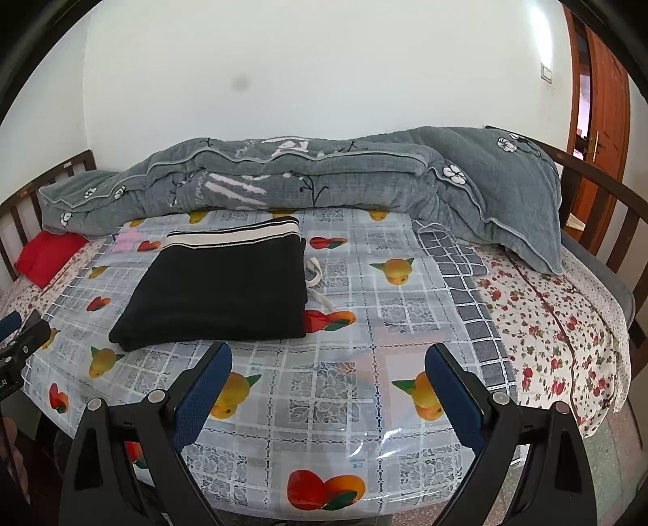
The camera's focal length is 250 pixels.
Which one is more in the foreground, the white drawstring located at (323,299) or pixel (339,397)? Pretty sure it's pixel (339,397).
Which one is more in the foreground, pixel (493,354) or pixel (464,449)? Pretty sure it's pixel (464,449).
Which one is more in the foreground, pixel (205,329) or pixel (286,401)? Pretty sure it's pixel (286,401).
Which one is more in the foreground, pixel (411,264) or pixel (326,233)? Pretty sure it's pixel (411,264).
